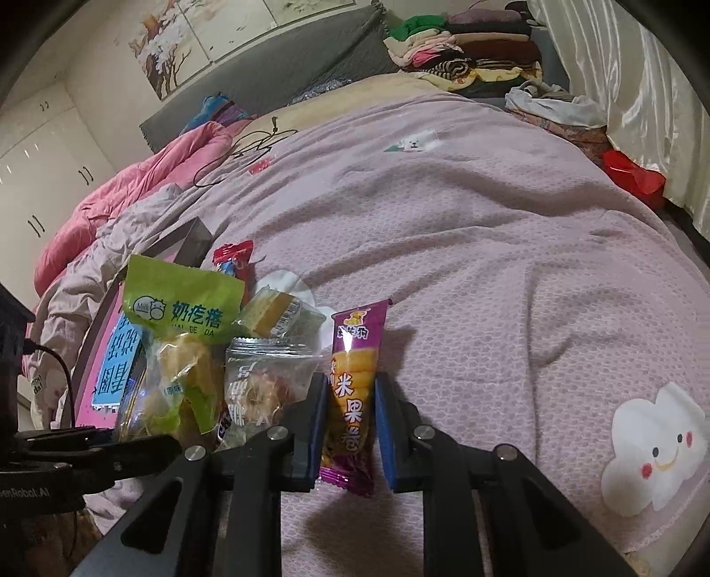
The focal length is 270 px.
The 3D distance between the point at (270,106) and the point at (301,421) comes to 85.0 inches.
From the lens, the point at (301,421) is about 3.3 inches away.
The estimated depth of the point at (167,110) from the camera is 54.9 inches.
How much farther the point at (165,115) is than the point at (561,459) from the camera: 52.7 inches.
